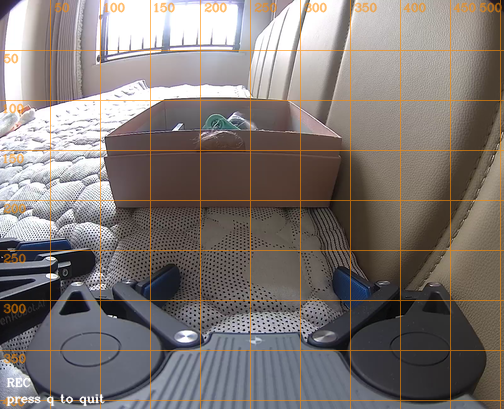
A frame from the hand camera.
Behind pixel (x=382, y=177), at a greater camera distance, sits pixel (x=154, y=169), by 3.4 centimetres.
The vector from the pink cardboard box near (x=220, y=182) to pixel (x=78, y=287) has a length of 13.4 centimetres.
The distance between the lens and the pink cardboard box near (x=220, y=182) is 18.5 centimetres.
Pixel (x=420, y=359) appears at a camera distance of 3.9 centimetres.
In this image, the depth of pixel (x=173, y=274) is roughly 12.0 centimetres.
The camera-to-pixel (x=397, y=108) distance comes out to 11.8 centimetres.
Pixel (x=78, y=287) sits 6.8 centimetres from the camera.
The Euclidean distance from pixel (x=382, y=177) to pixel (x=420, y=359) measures 12.2 centimetres.
